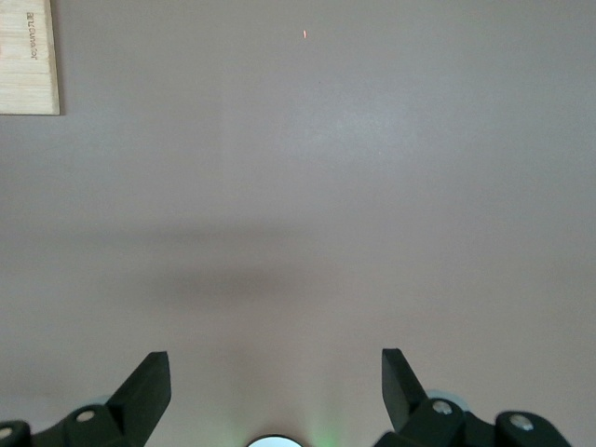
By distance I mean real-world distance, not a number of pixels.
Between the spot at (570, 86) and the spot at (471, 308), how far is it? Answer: around 16.1 in
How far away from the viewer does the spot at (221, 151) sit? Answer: around 24.2 in
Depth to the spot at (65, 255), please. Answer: around 25.4 in
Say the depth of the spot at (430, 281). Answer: around 25.4 in
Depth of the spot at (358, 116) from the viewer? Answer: around 23.7 in
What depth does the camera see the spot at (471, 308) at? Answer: around 25.6 in
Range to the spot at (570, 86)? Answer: around 23.2 in
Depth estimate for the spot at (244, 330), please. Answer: around 26.1 in
